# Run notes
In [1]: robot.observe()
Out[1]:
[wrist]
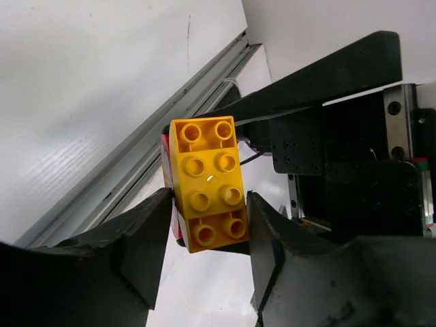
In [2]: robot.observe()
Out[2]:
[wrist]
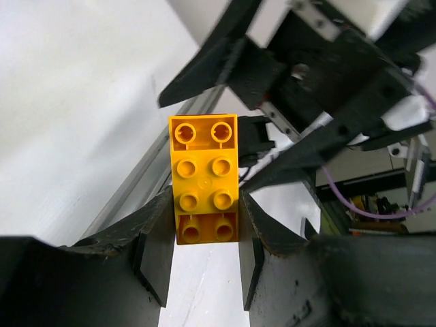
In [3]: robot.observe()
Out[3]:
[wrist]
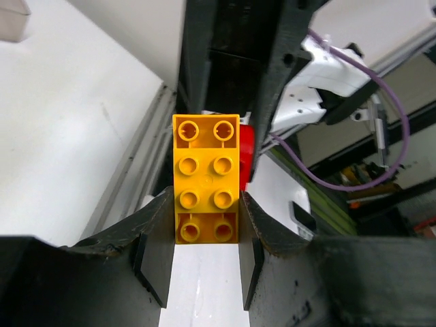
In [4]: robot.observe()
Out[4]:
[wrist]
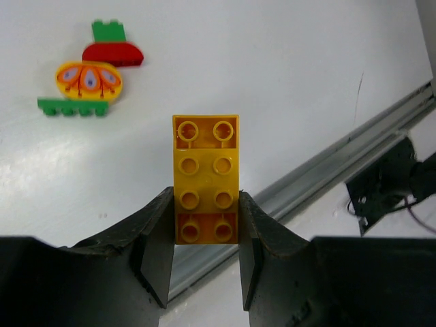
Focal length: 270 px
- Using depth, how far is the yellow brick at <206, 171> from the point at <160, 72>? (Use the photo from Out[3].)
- 0.669 m
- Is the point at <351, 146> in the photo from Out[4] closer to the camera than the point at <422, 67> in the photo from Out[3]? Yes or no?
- yes
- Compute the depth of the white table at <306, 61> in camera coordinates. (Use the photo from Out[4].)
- 0.430 m
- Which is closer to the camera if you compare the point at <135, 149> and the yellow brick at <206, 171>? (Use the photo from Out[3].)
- the yellow brick at <206, 171>
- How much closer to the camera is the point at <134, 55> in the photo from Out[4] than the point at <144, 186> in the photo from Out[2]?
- 0.154 m
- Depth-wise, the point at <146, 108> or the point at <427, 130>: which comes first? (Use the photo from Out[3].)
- the point at <146, 108>
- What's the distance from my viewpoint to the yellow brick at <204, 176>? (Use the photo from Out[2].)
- 0.129 m
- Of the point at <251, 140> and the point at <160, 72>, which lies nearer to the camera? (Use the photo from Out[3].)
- the point at <251, 140>
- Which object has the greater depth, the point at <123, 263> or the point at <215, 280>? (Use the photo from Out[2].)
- the point at <215, 280>
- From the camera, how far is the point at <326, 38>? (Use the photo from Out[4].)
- 0.446 m
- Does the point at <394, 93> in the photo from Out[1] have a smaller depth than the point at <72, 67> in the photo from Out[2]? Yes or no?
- yes
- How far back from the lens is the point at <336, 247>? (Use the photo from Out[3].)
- 0.034 m
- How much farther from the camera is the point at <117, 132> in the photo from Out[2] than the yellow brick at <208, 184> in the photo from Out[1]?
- 0.293 m
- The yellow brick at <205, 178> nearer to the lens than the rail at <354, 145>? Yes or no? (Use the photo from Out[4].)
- yes
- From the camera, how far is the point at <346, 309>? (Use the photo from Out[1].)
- 0.040 m
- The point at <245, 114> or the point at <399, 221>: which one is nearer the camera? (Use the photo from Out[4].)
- the point at <245, 114>
